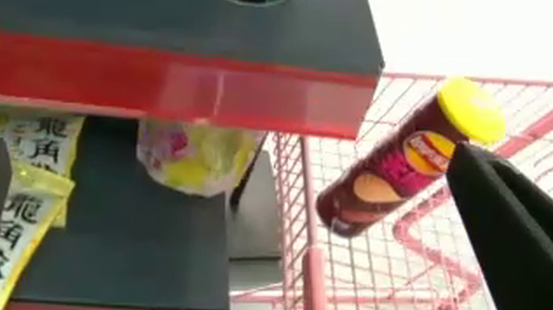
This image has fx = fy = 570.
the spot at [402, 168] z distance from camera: 0.57 m
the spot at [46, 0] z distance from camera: 0.29 m
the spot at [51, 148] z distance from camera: 0.69 m
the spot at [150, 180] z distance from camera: 0.73 m
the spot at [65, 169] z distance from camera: 0.68 m
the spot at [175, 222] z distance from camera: 0.71 m
